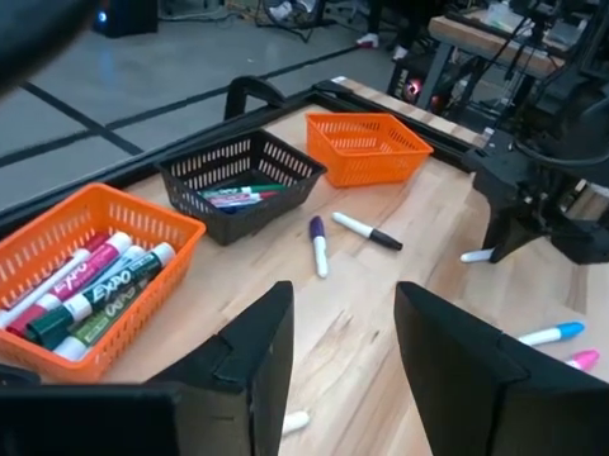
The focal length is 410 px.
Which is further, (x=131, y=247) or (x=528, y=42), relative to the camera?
(x=528, y=42)

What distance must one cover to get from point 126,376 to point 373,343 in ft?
0.66

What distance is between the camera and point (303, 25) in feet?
14.08

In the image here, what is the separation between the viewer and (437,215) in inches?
21.46

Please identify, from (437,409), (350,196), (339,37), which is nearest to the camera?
(437,409)

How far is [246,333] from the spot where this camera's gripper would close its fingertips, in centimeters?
4.1

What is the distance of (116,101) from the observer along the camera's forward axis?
2413 millimetres

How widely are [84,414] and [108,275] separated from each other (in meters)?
0.32

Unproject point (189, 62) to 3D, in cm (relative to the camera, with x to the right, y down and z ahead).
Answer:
(-86.9, -125.4, 312.8)

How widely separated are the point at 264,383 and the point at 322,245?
0.37 metres

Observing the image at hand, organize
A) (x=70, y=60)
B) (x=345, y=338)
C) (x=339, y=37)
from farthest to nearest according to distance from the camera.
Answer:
(x=339, y=37)
(x=70, y=60)
(x=345, y=338)

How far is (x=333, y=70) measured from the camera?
3634 millimetres

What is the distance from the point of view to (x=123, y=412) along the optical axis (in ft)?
0.12

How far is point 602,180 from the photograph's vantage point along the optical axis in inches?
12.76

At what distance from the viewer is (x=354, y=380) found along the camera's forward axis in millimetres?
328

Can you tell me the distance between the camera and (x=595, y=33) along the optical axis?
33.8 centimetres

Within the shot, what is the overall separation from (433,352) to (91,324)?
0.29 m

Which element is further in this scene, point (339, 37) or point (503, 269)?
point (339, 37)

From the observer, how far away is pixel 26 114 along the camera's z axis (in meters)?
2.12

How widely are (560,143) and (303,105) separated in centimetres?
46.7

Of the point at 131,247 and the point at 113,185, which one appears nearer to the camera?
the point at 131,247

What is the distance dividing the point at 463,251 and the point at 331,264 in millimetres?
177

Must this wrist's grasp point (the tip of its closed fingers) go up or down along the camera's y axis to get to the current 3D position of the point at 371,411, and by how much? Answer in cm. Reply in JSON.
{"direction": "down", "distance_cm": 12.0}

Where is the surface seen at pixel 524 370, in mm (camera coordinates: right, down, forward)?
(33, 22, 61)

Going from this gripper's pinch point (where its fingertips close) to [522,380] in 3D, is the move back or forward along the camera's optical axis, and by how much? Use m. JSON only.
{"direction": "back", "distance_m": 0.051}

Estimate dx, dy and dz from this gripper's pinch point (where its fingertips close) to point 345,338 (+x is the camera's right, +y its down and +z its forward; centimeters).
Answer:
(2.4, 7.7, 25.1)

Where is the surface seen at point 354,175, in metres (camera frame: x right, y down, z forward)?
(0.066, -0.069, 0.540)
